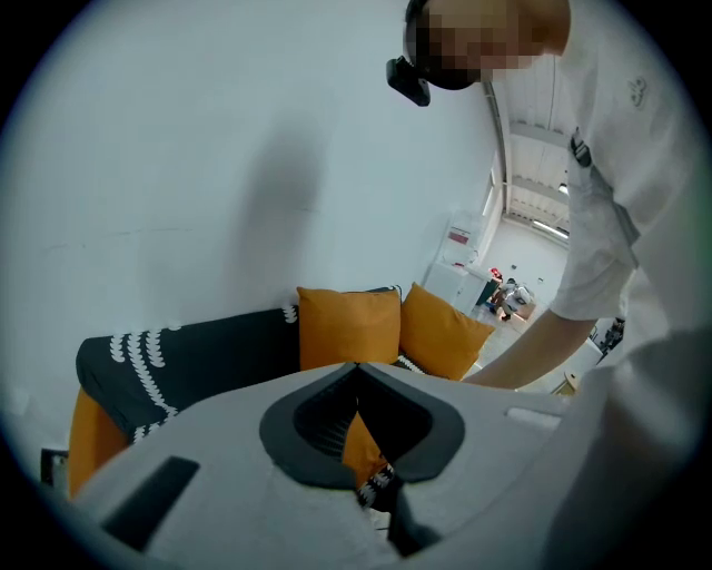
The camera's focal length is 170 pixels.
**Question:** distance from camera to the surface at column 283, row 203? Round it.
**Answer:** about 46cm

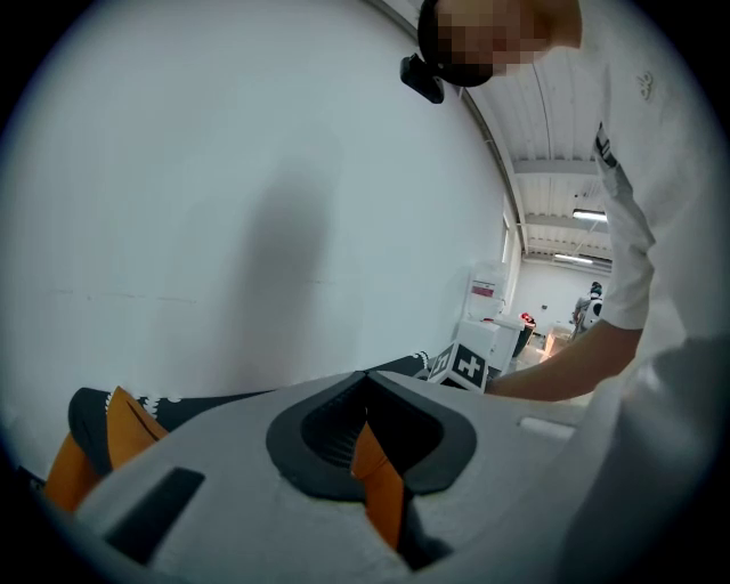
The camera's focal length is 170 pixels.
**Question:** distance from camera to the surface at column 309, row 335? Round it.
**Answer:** about 54cm

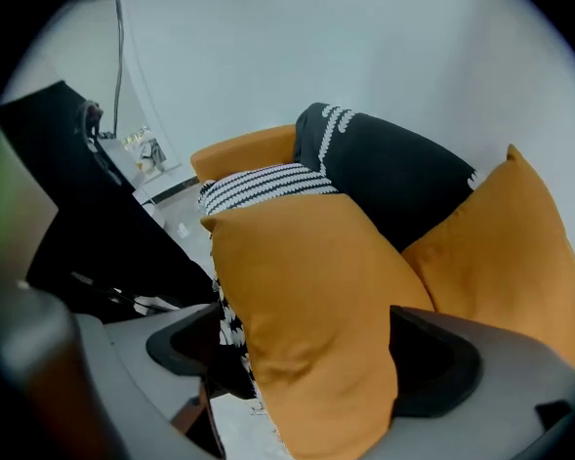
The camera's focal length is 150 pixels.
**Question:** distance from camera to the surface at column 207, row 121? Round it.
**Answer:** about 110cm

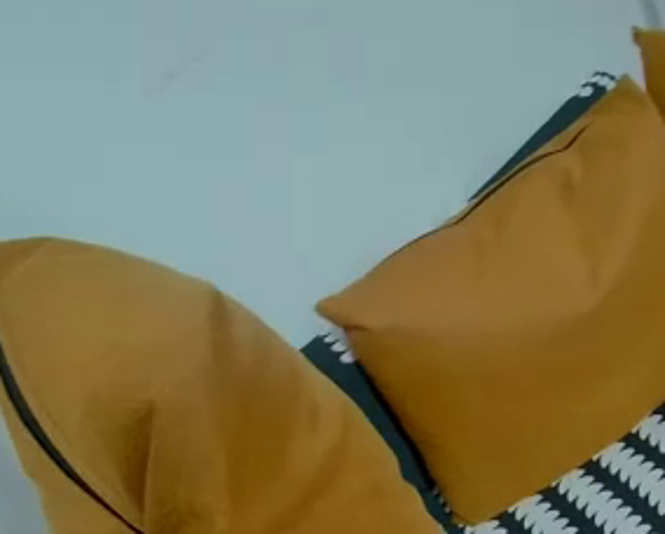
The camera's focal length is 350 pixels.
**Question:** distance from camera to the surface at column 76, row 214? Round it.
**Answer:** about 34cm

